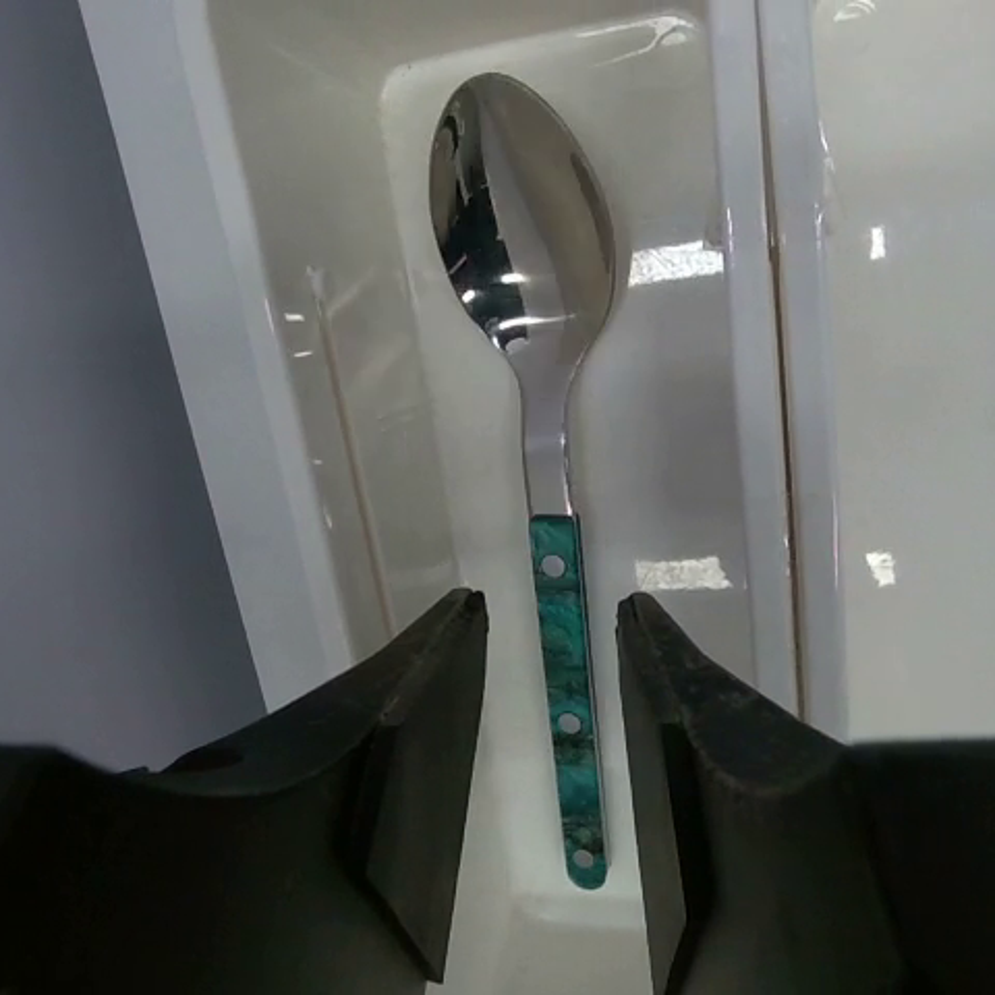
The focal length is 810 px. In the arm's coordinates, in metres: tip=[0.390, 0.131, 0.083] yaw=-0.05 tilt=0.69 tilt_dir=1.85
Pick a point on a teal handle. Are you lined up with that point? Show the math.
Teal handle: at (556, 533)
Spot straight below the gripper: (619, 515)
Gap right in the picture ≈ -0.013 m
Gap up in the picture ≈ -0.003 m
Picture right, in the arm's axes = (cos(yaw), sin(yaw)) = (cos(-0.05), sin(-0.05)) = (0.999, -0.050)
Picture up, in the arm's axes = (-sin(yaw), cos(yaw)) = (0.050, 0.999)
Move = gap right × picture right + gap up × picture up = -0.013 × (0.999, -0.050) + (-0.003) × (0.050, 0.999) = (-0.013, -0.002) m
New position = tip + move = (0.390, 0.131) + (-0.013, -0.002) = (0.377, 0.129) m
Distance to move = √((-0.013)² + (-0.002)²) = 0.013 m
Lined up (within 0.02 m)? 0.013 < 0.02, so yes
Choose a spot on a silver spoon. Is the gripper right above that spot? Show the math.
Silver spoon: at (519, 212)
Spot straight below the gripper: (619, 515)
Gap right in the picture ≈ -0.016 m
Gap up in the picture ≈ 0.070 m
Picture right, in the arm's axes = (cos(yaw), sin(yaw)) = (cos(-0.05), sin(-0.05)) = (0.999, -0.050)
Picture up, in the arm's axes = (-sin(yaw), cos(yaw)) = (0.050, 0.999)
Move = gap right × picture right + gap up × picture up = -0.016 × (0.999, -0.050) + 0.070 × (0.050, 0.999) = (-0.012, 0.071) m
New position = tip + move = (0.390, 0.131) + (-0.012, 0.071) = (0.378, 0.202) m
Distance to move = √((-0.012)² + 0.071²) = 0.072 m
Lined up (within 0.02 m)? 0.072 ≥ 0.02, so no
